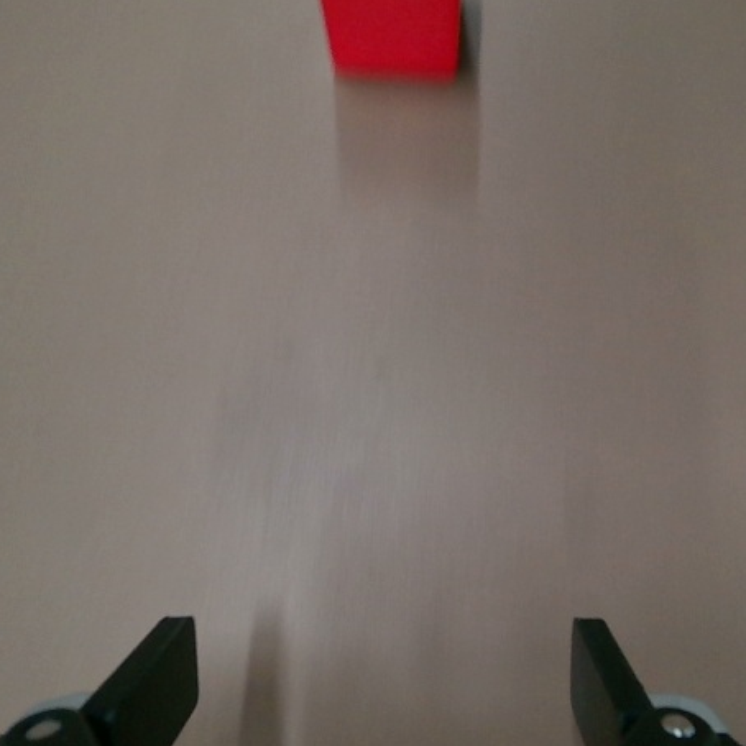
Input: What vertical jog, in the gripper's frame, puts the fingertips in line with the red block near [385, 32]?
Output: Up 19 centimetres.
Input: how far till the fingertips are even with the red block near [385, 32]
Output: 9 centimetres.
